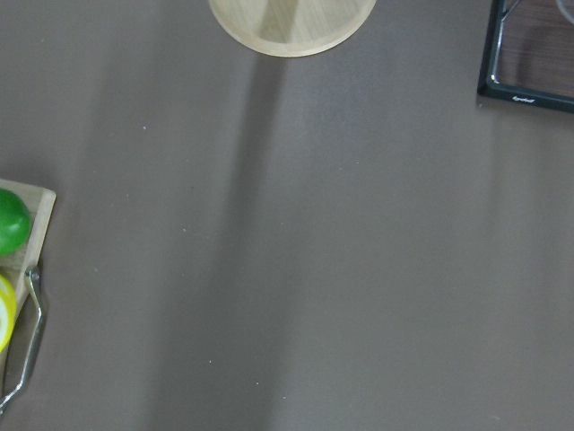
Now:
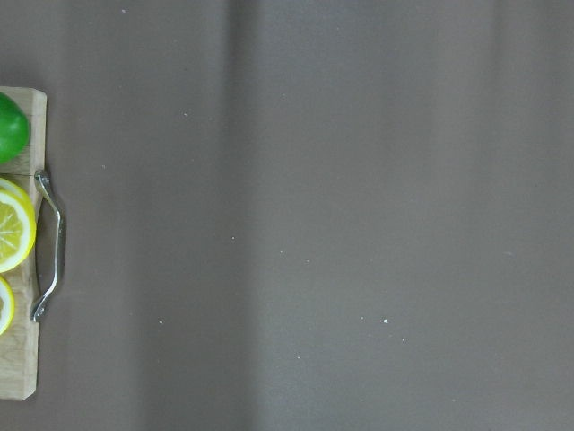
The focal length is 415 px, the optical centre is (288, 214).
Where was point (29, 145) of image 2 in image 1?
[26, 242]
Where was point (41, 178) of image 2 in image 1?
[32, 274]
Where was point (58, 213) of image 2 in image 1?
[40, 311]
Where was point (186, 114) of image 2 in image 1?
[185, 230]
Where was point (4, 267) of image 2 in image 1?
out of view
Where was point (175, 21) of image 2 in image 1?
[189, 143]
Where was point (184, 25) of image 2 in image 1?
[197, 148]
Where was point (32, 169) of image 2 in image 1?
[25, 265]
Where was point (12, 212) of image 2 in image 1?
out of view
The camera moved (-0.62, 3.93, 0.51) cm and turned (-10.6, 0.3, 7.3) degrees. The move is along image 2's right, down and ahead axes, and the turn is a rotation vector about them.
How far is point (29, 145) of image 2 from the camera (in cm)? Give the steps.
In image 1: (26, 242)
Lens distortion: small
With the camera's turn undone = (26, 242) rotated by (10.6, -0.3, -7.3) degrees = (24, 199)
Disparity in y = 199 − 145 = 54 px
Pixels from centre = 199 − 214 = -15 px
Depth = (focal length × move down − pixels from centre × move ahead) ÷ disparity = (415 × 3.93 − (-15) × 0.51) ÷ 54 = (1630.95 − (-7.65)) ÷ 54 = 1638.6 ÷ 54 = 30.3 cm
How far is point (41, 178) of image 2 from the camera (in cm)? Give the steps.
In image 1: (32, 274)
Lens distortion: small
With the camera's turn undone = (32, 274) rotated by (10.6, -0.3, -7.3) degrees = (38, 229)
Disparity in y = 229 − 178 = 51 px
Pixels from centre = 229 − 214 = 15 px
Depth = (focal length × move down − pixels from centre × move ahead) ÷ disparity = (415 × 3.93 − 15 × 0.51) ÷ 51 = (1630.95 − 7.65) ÷ 51 = 1623.3 ÷ 51 = 31.8 cm
